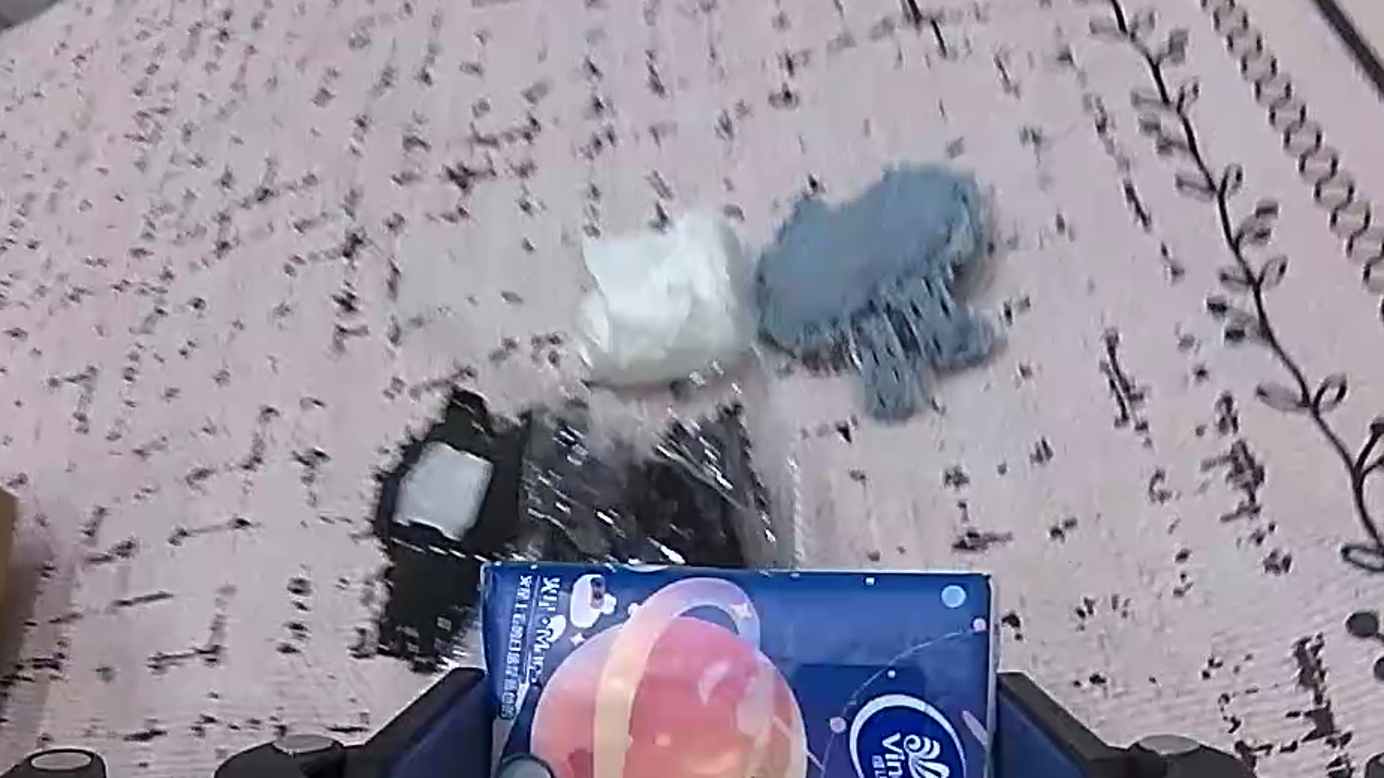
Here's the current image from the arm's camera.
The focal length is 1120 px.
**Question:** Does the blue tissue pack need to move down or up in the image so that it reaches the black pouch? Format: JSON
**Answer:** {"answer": "up"}

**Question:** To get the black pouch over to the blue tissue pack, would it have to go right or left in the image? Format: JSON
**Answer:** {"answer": "right"}

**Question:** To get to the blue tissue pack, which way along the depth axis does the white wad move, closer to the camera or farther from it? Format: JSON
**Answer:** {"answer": "closer"}

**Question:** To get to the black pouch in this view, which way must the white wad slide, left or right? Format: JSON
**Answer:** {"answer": "left"}

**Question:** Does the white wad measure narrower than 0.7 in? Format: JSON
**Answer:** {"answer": false}

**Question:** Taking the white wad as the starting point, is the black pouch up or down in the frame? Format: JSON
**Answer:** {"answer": "down"}

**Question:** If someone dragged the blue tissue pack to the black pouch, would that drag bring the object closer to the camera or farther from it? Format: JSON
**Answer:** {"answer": "farther"}

